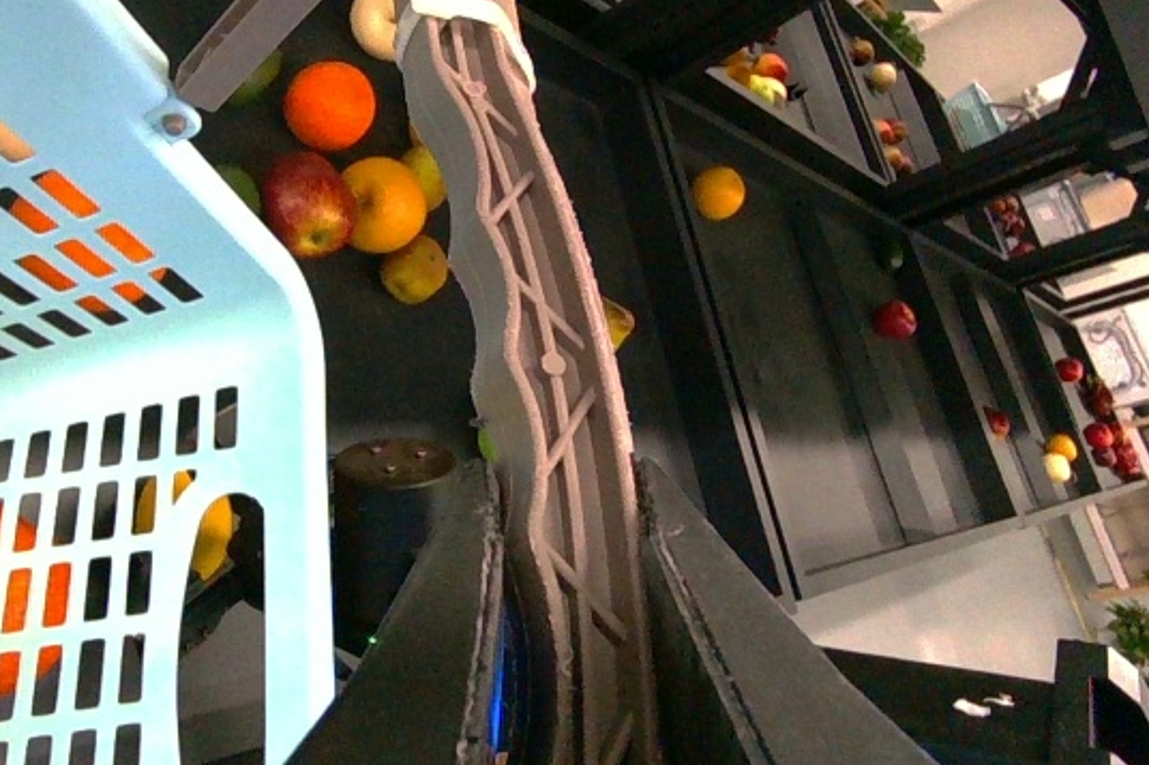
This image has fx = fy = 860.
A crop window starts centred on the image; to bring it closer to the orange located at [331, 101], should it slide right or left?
left

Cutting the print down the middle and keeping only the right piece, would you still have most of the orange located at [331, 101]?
no

